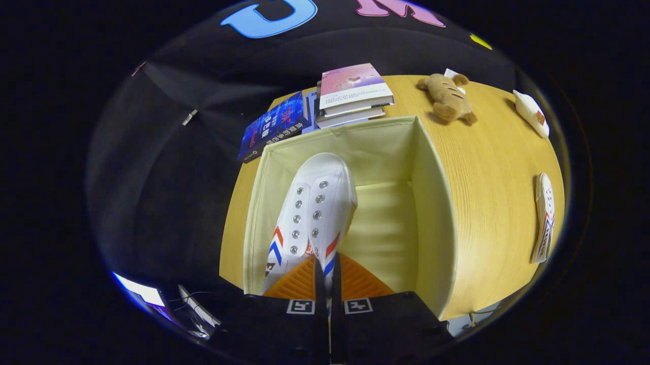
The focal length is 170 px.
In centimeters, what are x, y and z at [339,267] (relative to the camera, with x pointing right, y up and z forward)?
(0.8, -6.8, 11.3)

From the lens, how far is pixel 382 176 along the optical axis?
273 millimetres

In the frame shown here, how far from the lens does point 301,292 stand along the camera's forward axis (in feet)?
0.267

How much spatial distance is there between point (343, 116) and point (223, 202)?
78.2cm

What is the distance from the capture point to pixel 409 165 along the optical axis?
23.1cm

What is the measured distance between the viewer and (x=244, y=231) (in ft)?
1.212

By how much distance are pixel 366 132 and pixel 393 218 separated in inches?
6.80

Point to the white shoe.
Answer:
(315, 208)

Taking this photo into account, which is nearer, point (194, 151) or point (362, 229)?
point (362, 229)

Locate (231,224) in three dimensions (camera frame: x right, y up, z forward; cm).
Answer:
(-27.2, -11.2, 39.6)

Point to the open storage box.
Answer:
(431,203)

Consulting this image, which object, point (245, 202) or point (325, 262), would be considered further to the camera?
point (245, 202)

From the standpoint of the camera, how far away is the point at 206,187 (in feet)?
2.205

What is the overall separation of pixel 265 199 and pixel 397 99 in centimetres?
44.7

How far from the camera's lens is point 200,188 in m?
0.644

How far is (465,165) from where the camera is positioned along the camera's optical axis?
0.250 metres

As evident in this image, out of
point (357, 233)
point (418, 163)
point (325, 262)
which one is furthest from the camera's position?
point (357, 233)

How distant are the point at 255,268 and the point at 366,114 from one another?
369mm

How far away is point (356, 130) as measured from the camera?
17.1cm

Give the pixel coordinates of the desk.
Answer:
(487, 167)
